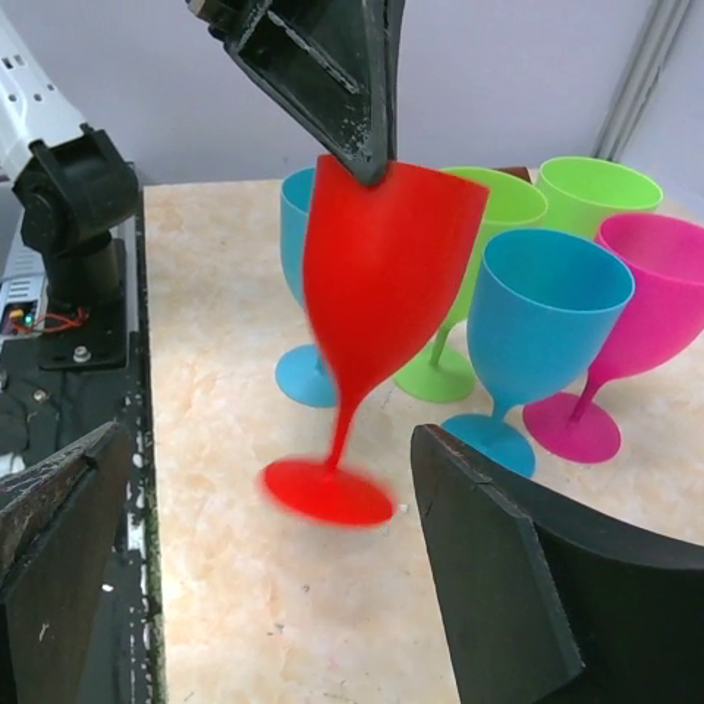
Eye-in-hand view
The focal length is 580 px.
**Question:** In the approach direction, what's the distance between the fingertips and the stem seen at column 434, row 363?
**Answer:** Around 9.0 inches forward.

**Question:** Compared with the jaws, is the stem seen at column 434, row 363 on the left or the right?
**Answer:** From what I can see, right.

